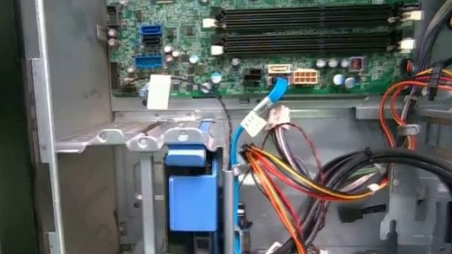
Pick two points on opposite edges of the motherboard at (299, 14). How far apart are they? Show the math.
Real size: about 23.7 cm
Edge pixels: (107, 14), (420, 14)
Apparent size = 420 - 107 = 313 px
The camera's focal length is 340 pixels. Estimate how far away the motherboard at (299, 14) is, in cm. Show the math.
Depth = focal length * real size / apparent size = 340 * 23.7 / 313 = 25.7 cm
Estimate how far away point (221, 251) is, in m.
0.172
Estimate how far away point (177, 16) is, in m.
0.278
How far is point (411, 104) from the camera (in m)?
0.258
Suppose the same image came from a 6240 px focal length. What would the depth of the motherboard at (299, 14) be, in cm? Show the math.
Depth = focal length * real size / apparent size = 6240 * 23.7 / 313 = 472.5 cm
